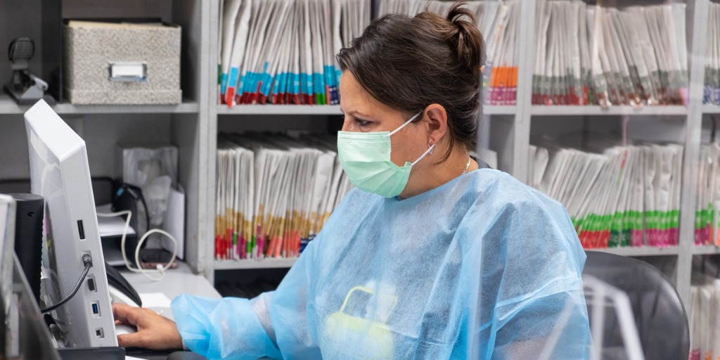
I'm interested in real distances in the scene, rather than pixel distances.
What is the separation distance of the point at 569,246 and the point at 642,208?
1310 mm

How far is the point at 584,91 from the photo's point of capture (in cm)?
232

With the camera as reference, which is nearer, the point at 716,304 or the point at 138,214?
the point at 138,214

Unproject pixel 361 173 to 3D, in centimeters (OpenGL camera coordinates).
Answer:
(0, 1, -140)

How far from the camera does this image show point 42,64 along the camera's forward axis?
2193 mm

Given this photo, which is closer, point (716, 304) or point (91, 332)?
point (91, 332)

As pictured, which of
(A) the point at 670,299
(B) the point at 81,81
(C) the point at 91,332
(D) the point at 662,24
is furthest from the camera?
(D) the point at 662,24

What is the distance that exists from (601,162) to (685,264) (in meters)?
0.43

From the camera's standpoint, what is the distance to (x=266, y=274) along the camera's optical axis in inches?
103

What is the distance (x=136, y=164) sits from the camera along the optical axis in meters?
2.23

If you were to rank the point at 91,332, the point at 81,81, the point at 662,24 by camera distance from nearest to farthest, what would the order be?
the point at 91,332, the point at 81,81, the point at 662,24

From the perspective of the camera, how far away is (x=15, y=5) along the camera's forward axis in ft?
7.18

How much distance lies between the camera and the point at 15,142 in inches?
89.0

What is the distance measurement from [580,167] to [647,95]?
30 centimetres

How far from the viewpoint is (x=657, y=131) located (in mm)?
2398

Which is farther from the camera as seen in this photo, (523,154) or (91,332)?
(523,154)

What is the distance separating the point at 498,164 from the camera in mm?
2312

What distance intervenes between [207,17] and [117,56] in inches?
9.8

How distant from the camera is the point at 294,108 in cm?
212

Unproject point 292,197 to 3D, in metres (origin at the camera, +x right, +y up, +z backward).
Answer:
(-0.19, -0.05, -2.21)

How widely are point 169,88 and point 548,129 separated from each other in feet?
4.08

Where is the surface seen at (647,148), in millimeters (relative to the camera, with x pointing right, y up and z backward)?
(884, 96, -2396)

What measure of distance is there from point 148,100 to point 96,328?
985 millimetres
